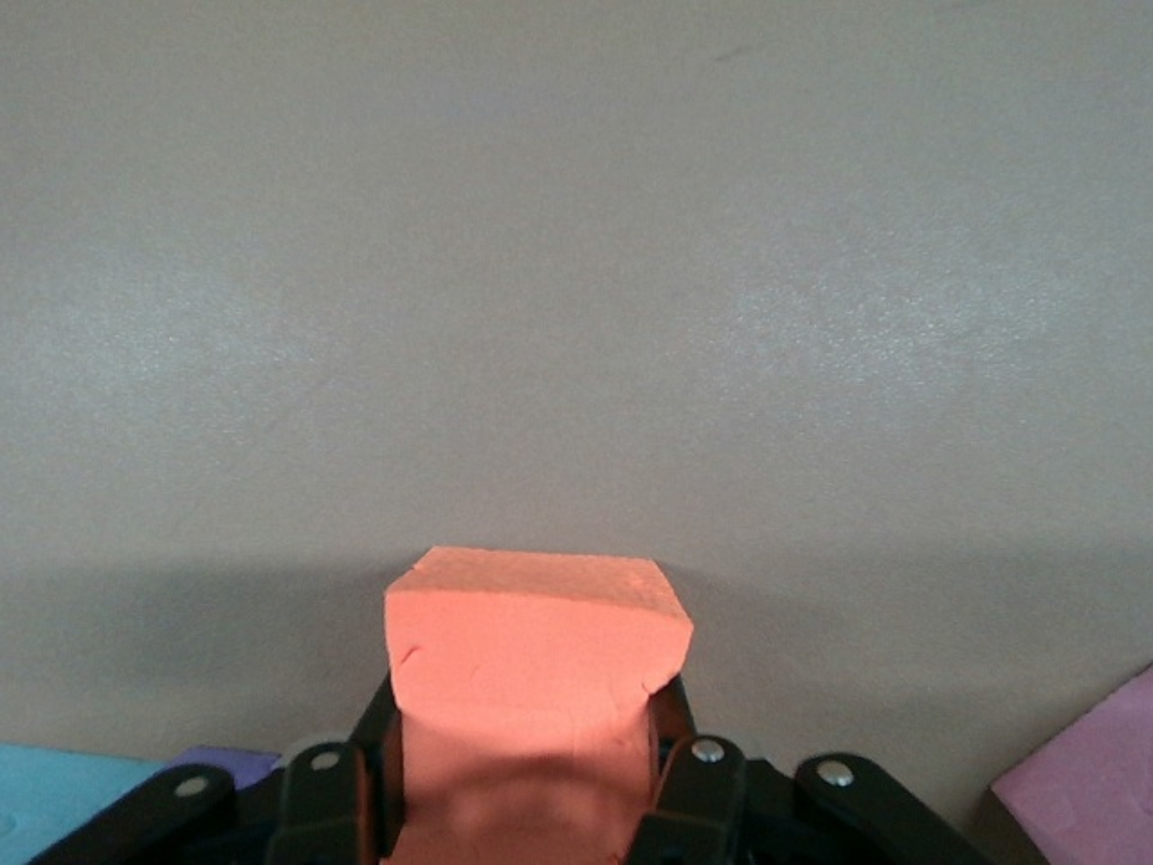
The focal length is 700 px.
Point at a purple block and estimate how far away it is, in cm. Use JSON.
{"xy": [1078, 793], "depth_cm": 17.0}
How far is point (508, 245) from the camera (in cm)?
19.7
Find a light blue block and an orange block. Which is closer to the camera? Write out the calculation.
Light blue block: at (49, 788), depth ≈ 18.0 cm
Orange block: at (530, 658), depth ≈ 12.8 cm
Depths: 12.8 < 18.0
Closer to the camera: orange block
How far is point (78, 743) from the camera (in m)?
0.197
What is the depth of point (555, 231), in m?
0.196
